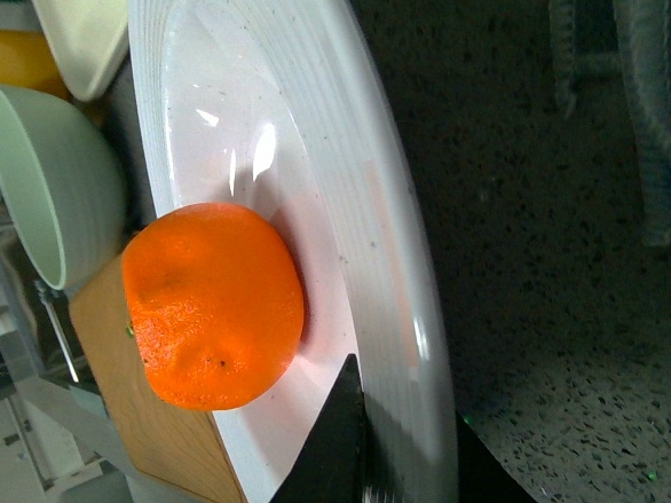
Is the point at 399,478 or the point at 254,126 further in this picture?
the point at 254,126

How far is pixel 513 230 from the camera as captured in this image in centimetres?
12.8

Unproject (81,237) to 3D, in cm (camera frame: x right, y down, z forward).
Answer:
(-16.0, -0.9, 28.5)

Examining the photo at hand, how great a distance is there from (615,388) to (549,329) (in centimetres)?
2.2

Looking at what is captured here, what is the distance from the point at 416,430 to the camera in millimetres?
63

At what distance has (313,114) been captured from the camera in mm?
70

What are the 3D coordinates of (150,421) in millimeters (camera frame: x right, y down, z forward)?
(-174, 160, 421)

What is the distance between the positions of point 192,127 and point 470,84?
11.5 centimetres

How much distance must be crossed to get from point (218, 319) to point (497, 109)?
0.325 feet

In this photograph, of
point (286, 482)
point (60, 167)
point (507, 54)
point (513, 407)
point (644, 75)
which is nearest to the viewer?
point (286, 482)

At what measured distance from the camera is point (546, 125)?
0.373 feet

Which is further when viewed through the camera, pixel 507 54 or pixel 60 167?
pixel 60 167

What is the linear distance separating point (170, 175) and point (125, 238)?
5.53 inches

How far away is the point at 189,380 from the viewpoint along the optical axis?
0.139 m

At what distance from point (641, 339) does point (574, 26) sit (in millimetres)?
76

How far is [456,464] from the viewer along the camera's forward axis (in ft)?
0.200

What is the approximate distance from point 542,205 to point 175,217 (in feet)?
0.363

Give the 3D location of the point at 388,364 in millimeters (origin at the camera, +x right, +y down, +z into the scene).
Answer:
(8, 17, 68)

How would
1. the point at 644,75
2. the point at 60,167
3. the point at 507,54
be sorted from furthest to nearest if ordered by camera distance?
1. the point at 60,167
2. the point at 507,54
3. the point at 644,75

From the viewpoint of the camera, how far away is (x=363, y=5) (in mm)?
140

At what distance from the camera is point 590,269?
0.117 meters

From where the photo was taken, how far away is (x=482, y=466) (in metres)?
0.067

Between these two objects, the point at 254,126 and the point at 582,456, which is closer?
the point at 582,456
